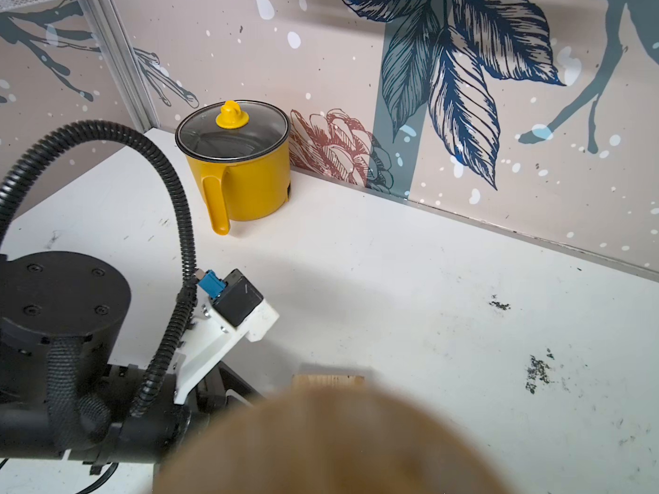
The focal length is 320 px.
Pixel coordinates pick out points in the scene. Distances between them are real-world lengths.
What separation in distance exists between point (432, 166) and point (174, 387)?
499 mm

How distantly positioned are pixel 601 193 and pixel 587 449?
341 millimetres

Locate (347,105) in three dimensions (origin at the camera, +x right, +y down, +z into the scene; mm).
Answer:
(32, -230, 559)

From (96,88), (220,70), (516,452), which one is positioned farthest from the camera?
(96,88)

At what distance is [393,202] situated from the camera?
581 mm

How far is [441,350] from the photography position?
0.401m

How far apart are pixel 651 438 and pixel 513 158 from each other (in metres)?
0.370

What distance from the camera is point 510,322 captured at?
1.400 ft

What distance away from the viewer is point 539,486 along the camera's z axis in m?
0.310

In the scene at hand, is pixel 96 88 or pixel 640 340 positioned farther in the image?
pixel 96 88

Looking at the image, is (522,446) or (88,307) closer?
(88,307)

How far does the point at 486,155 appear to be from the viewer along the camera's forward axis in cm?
51.3

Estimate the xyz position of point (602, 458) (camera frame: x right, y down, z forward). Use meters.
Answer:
(0.290, 0.209, 0.325)

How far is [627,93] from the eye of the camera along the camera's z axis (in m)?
0.395

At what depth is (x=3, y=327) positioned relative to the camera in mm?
143

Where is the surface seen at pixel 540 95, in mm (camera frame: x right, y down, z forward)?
(289, -194, 435)

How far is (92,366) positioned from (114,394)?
4.6 centimetres

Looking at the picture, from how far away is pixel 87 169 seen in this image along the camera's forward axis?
2.288 feet

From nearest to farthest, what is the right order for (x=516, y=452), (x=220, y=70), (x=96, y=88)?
(x=516, y=452), (x=220, y=70), (x=96, y=88)

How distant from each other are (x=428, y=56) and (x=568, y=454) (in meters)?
0.496

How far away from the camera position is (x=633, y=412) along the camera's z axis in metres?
0.355

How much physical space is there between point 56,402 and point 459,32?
54.1 cm

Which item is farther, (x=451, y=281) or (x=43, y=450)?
(x=451, y=281)
